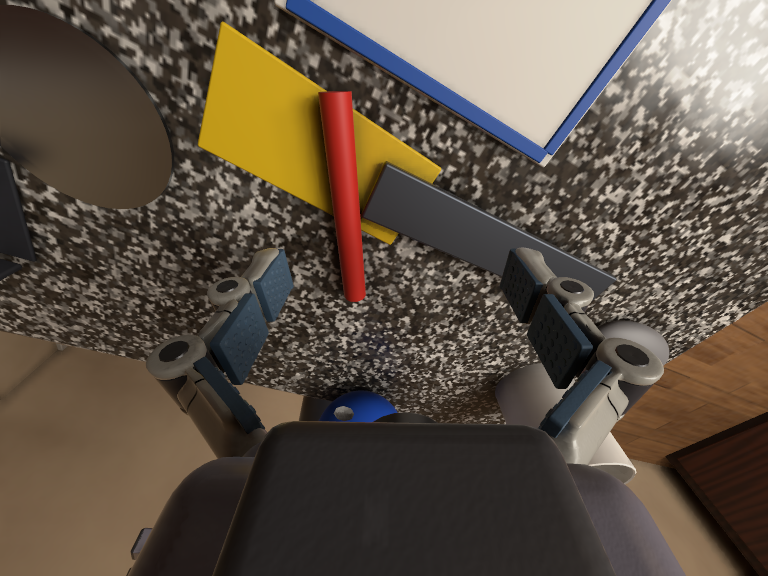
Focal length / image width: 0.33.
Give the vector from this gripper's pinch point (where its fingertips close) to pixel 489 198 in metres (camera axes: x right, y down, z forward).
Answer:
(0.070, -0.055, 0.064)

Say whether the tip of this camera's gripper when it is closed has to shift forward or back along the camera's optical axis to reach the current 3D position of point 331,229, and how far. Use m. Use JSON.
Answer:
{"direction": "forward", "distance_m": 0.073}

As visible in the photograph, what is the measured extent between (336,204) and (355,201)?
1.2 centimetres

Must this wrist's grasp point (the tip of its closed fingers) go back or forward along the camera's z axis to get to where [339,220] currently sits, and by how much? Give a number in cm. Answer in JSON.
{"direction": "forward", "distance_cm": 4.9}

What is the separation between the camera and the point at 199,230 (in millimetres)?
208

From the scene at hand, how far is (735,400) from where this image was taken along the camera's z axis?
6.406ft

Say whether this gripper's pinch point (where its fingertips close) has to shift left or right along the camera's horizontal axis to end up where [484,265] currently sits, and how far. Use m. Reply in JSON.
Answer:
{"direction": "right", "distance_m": 0.074}

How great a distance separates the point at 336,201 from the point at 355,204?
0.01 meters

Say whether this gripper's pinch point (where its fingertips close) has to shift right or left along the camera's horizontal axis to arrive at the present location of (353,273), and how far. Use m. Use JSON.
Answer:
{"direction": "left", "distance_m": 0.029}

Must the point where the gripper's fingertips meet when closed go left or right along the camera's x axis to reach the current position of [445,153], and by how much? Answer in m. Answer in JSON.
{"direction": "right", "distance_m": 0.034}

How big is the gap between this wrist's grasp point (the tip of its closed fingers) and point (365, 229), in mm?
81

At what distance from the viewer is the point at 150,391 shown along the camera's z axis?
50.29 inches

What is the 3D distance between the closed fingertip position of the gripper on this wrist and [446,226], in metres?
0.08

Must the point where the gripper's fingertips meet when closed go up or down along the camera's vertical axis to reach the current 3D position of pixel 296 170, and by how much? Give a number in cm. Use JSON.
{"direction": "up", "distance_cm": 6.6}

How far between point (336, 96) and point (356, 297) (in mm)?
134

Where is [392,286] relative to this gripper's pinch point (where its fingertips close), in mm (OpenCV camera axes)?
(2, 9, 108)

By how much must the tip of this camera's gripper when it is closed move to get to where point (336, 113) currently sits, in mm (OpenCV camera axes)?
(-31, -83, 11)

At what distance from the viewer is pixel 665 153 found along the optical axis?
0.19 metres

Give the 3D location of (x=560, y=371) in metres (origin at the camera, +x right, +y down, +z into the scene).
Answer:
(0.059, 0.028, 0.094)

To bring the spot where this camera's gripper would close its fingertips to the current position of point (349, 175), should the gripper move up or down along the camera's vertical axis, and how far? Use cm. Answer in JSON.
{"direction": "up", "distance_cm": 5.8}
